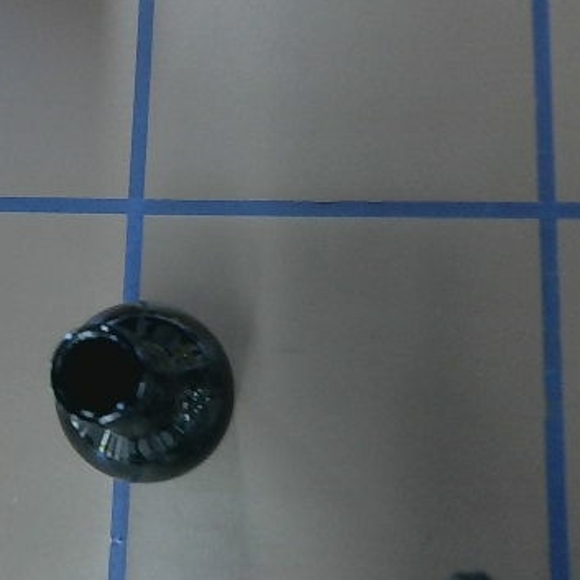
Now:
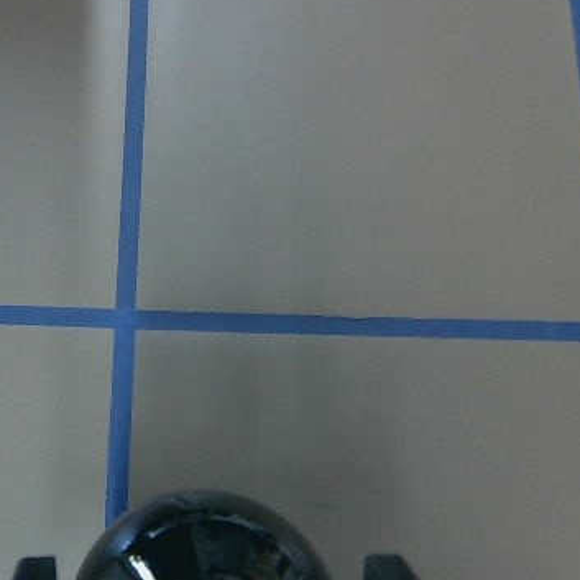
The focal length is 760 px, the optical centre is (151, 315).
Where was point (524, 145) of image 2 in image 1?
[477, 51]
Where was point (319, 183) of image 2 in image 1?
[297, 91]
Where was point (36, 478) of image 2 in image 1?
[68, 329]
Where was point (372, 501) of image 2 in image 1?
[327, 346]
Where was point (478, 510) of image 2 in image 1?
[414, 353]
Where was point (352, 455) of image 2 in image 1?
[313, 311]
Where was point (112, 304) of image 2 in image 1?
[125, 195]
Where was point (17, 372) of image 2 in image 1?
[53, 249]
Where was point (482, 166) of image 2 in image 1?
[438, 71]
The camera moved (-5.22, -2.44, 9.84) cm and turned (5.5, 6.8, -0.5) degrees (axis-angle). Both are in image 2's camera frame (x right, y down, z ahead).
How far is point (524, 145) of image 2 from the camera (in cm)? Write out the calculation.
In image 1: (477, 51)
Lens distortion: small
Without the rotation = (477, 51) rotated by (-5.5, -6.8, 0.5) degrees = (370, 142)
Shift in x = 370 - 524 = -154 px
Pixels from centre = 370 - 151 = 219 px
Depth = (focal length · move right - pixels from centre · move ahead) / shift = (760 · (-5.22) - 219 · 9.84) / (-154) = (-3967.2 - 2154.96) / (-154) = -6122.16 / (-154) = 39.8 cm
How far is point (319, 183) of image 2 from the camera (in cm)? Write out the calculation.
In image 1: (297, 91)
Lens distortion: small
Without the rotation = (297, 91) rotated by (-5.5, -6.8, 0.5) degrees = (204, 172)
Shift in x = 204 - 319 = -115 px
Pixels from centre = 204 - 151 = 53 px
Depth = (focal length · move right - pixels from centre · move ahead) / shift = (760 · (-5.22) - 53 · 9.84) / (-115) = (-3967.2 - 521.52) / (-115) = -4488.72 / (-115) = 39.0 cm
